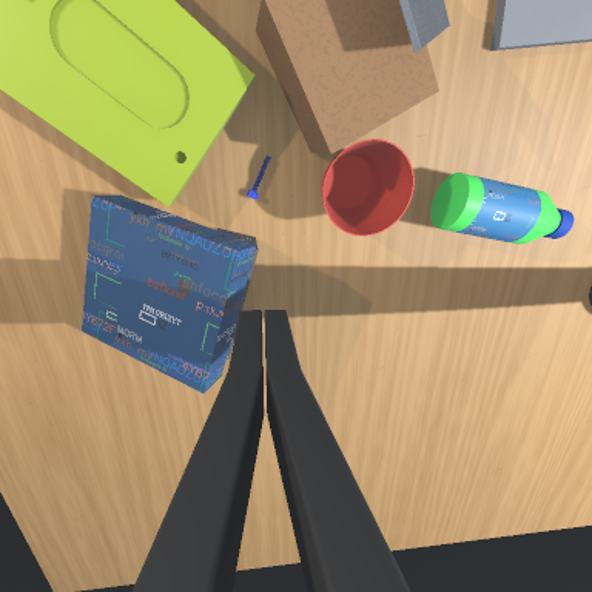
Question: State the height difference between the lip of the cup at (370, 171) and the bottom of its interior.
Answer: 5.9 centimetres

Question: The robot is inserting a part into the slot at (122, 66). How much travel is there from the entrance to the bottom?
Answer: 0.3 centimetres

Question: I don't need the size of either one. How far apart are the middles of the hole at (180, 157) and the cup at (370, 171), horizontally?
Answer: 16.1 centimetres

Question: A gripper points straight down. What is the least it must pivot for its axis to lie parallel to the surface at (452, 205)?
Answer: 0°

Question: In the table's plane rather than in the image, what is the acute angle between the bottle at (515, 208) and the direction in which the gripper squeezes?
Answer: 12°

